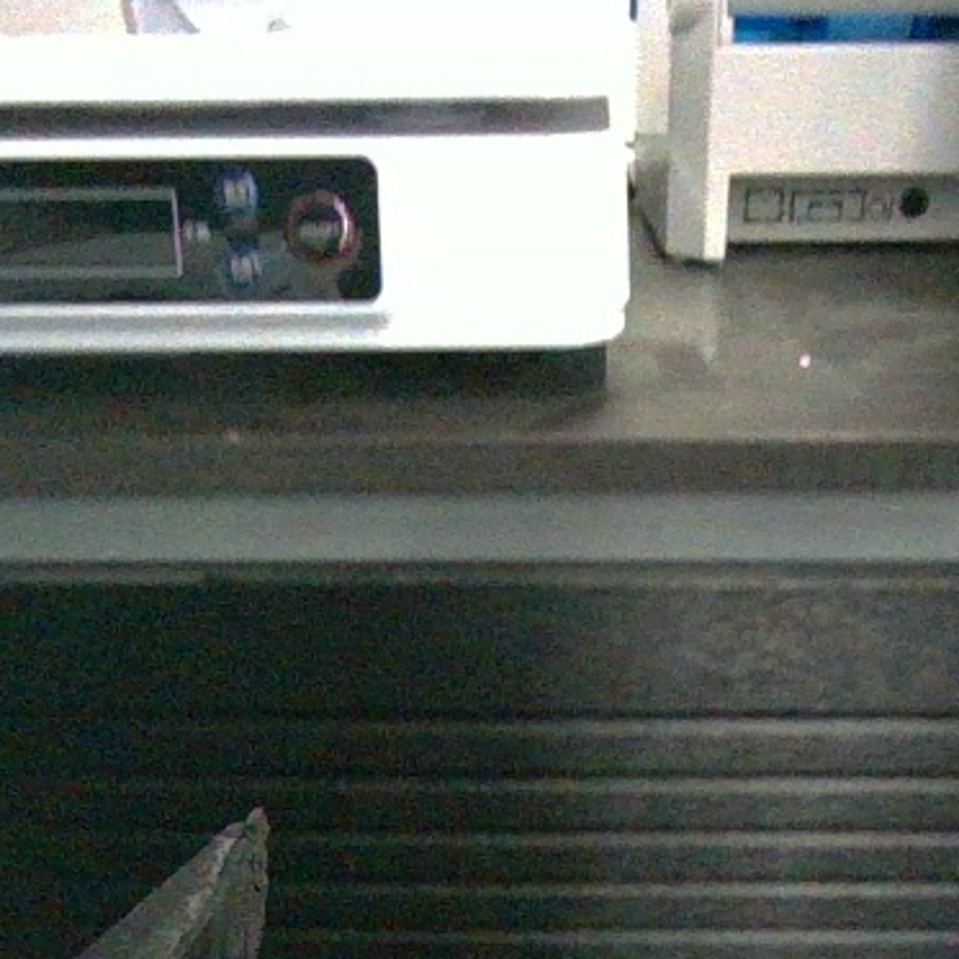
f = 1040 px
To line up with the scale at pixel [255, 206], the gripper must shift left.
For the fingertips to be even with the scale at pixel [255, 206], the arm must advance 0.20 metres.
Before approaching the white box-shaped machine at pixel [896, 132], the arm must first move 0.11 metres to the right and 0.03 metres up.
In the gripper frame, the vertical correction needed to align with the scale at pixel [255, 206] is 0.03 metres up.
